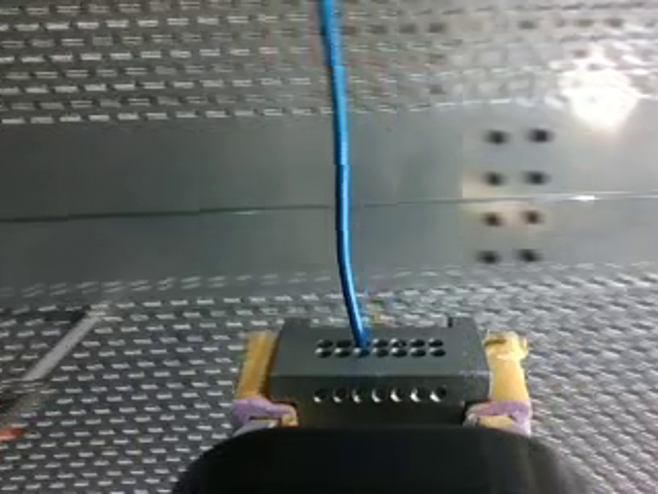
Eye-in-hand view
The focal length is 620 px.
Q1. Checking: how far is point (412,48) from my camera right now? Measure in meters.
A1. Point (412,48) sits about 0.422 m away.

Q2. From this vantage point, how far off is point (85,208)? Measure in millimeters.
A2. Close to 466 mm.

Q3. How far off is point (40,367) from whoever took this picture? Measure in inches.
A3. It's about 16.2 in away.

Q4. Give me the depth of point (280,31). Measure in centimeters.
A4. Maybe 42.4 cm.

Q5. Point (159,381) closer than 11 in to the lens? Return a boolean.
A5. false

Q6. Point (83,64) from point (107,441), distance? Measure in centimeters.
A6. Approximately 29.6 cm.

